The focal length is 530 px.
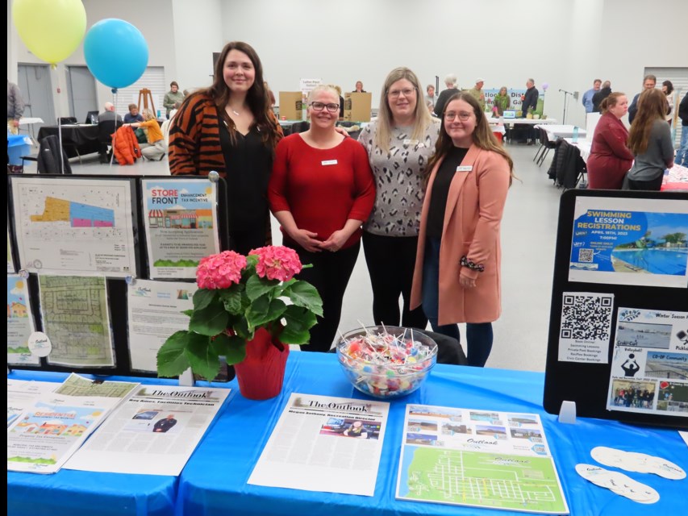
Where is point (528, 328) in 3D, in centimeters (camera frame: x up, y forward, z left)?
(-44, 332, -116)

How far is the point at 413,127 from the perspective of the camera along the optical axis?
236cm

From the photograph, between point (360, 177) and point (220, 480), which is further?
point (360, 177)

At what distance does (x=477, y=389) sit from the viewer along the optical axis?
139 centimetres

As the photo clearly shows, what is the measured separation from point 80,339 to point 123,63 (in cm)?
478

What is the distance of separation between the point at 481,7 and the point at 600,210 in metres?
15.9

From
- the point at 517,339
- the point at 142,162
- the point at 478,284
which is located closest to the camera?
the point at 478,284

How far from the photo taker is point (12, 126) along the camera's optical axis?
762 centimetres

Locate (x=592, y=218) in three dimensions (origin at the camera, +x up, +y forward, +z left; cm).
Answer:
(9, 113, -53)

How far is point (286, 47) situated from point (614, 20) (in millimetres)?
8649

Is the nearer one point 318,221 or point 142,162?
point 318,221

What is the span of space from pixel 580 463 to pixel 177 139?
1780mm

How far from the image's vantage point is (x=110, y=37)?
205 inches

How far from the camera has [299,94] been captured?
9.39 meters

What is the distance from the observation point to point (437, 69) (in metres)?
15.4

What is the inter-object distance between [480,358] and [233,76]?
1613 mm

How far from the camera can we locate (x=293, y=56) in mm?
15669

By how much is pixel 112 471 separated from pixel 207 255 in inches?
20.3

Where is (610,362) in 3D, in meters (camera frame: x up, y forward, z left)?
(-0.23, 1.19, -0.60)

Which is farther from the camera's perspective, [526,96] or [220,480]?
[526,96]

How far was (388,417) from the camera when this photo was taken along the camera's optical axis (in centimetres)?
125

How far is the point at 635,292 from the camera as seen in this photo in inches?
45.0

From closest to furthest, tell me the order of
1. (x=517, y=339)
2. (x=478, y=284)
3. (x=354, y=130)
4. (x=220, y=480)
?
1. (x=220, y=480)
2. (x=478, y=284)
3. (x=517, y=339)
4. (x=354, y=130)
